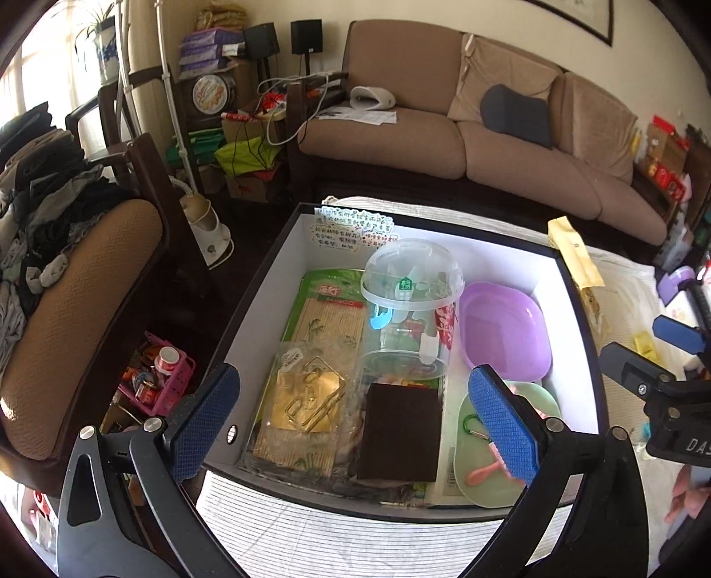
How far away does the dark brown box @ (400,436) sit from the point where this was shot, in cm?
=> Approx. 22.2 cm
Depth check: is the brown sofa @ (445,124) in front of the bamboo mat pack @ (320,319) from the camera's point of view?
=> No
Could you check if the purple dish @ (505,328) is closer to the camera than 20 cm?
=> No
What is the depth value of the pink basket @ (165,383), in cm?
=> Approx. 56.0 cm
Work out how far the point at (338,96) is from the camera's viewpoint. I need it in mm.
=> Approx. 1081 mm
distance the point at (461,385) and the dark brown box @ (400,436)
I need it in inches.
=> Approx. 3.3 in
